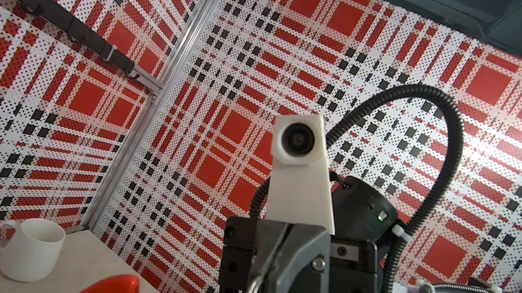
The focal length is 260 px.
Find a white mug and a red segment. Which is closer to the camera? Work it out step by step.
White mug: pixel (29, 255), depth ≈ 49.2 cm
Red segment: pixel (444, 255), depth ≈ 60.3 cm
Comparison: 49.2 < 60.3
Closer: white mug
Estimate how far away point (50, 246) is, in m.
0.505
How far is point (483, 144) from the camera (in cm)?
59.0
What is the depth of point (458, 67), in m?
0.608
